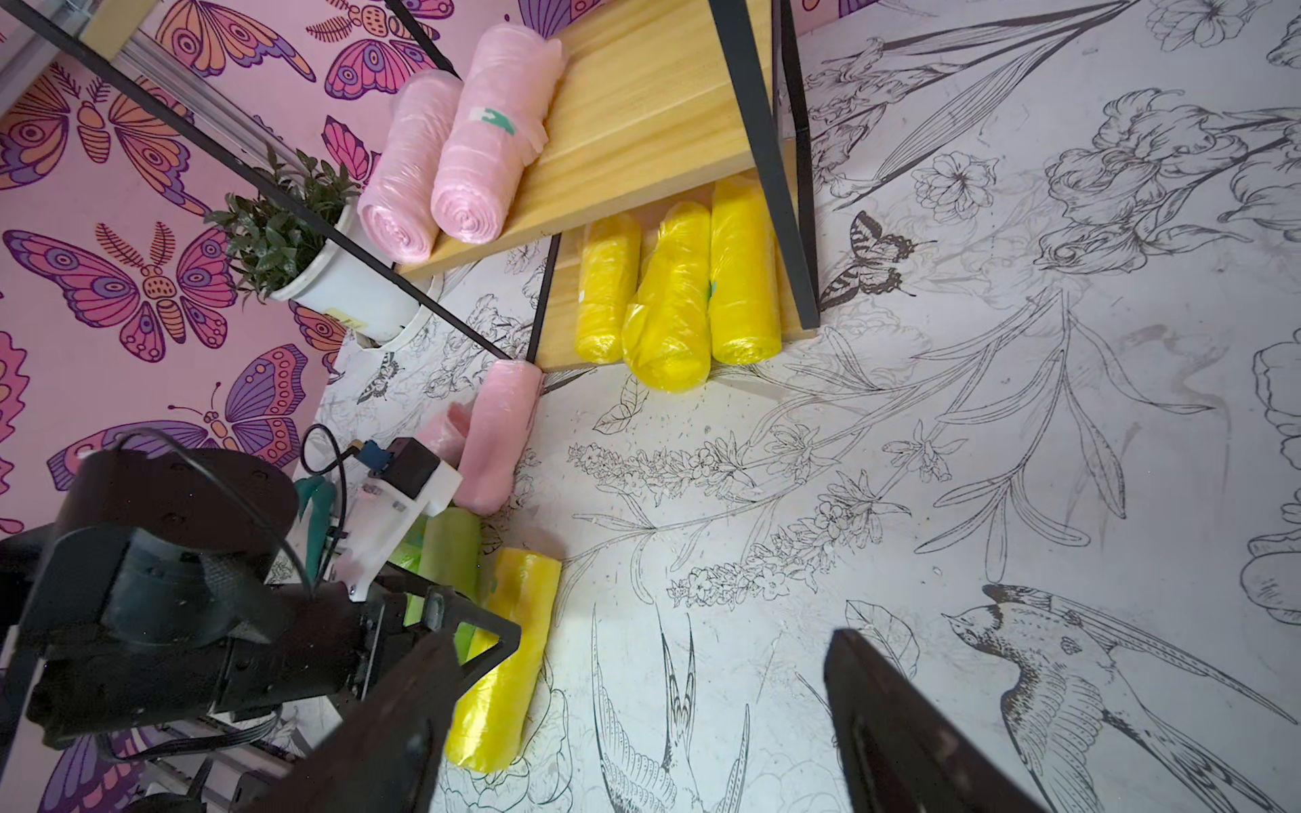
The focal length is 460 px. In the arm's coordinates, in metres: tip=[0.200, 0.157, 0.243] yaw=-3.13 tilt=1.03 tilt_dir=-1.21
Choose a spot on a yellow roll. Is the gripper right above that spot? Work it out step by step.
Yellow roll: at (485, 732)
Where the gripper would land: (831, 655)
Error right in the picture ≈ -0.228 m
Error up in the picture ≈ -0.047 m
Picture right, in the arm's axes = (cos(yaw), sin(yaw)) = (cos(-3.13), sin(-3.13)) = (-1.000, -0.012)
Picture up, in the arm's axes = (-sin(yaw), cos(yaw)) = (0.012, -1.000)
Move = error right · picture right + error up · picture up = -0.228 · (-1.000, -0.012) + (-0.047) · (0.012, -1.000) = (0.227, 0.050) m
Target = tip + move = (0.200, 0.157) + (0.227, 0.050) = (0.427, 0.207) m
Length of the move = √(0.227² + 0.050²) = 0.232 m
Lined up (within 0.02 m)? 0.232 ≥ 0.02, so no
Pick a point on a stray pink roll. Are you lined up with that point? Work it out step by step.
Stray pink roll: at (512, 382)
Where the gripper would land: (831, 655)
Error right in the picture ≈ -0.249 m
Error up in the picture ≈ 0.217 m
Picture right, in the arm's axes = (cos(yaw), sin(yaw)) = (cos(-3.13), sin(-3.13)) = (-1.000, -0.012)
Picture up, in the arm's axes = (-sin(yaw), cos(yaw)) = (0.012, -1.000)
Move = error right · picture right + error up · picture up = -0.249 · (-1.000, -0.012) + 0.217 · (0.012, -1.000) = (0.252, -0.214) m
Target = tip + move = (0.200, 0.157) + (0.252, -0.214) = (0.452, -0.057) m
Length of the move = √(0.252² + (-0.214)²) = 0.331 m
Lined up (within 0.02 m)? 0.331 ≥ 0.02, so no
